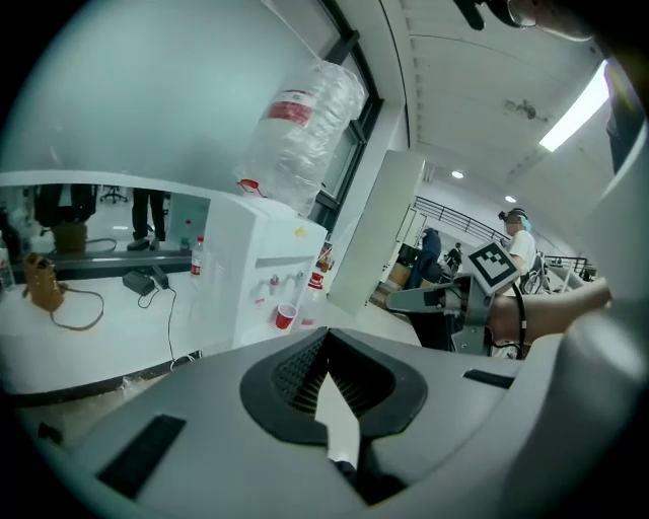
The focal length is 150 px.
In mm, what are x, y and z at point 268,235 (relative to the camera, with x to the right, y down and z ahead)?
(-126, -50, 324)

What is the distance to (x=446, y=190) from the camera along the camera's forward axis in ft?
17.61

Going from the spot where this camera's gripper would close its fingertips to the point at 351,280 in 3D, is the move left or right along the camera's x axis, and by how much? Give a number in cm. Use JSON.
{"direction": "right", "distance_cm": 28.3}

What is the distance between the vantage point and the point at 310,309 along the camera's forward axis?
96.3 cm

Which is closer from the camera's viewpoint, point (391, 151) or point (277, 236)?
point (277, 236)

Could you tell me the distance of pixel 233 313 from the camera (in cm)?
35.3

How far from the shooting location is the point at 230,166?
713mm

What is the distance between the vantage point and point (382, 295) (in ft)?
7.68

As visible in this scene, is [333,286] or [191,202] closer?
[191,202]

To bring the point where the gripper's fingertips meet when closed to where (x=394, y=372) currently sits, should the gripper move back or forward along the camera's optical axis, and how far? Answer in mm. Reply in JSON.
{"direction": "back", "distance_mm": 58}

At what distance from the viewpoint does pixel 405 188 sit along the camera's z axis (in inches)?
54.58

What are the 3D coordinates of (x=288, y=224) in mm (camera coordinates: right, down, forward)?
(-89, -82, 359)

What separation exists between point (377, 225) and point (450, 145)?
2390 mm

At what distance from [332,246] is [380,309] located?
1.32 metres

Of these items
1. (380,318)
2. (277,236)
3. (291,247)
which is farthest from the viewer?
(380,318)

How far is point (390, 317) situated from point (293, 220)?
2215mm

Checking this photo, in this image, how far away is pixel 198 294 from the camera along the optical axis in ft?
1.88

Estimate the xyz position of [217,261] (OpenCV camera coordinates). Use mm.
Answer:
(-306, 8, 383)

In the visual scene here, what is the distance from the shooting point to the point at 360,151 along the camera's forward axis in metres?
1.53

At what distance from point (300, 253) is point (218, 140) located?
77.1 cm

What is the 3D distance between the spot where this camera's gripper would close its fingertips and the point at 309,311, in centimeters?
91.0

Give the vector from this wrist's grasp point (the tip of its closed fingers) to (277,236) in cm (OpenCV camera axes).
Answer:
(-12.0, -10.4, 23.8)

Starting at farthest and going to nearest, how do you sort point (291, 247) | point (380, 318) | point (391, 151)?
point (380, 318) > point (391, 151) > point (291, 247)

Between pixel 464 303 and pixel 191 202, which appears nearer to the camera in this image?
pixel 464 303

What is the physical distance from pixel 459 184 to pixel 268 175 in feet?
26.79

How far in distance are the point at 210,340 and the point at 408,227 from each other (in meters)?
1.97

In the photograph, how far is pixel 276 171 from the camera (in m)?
0.36
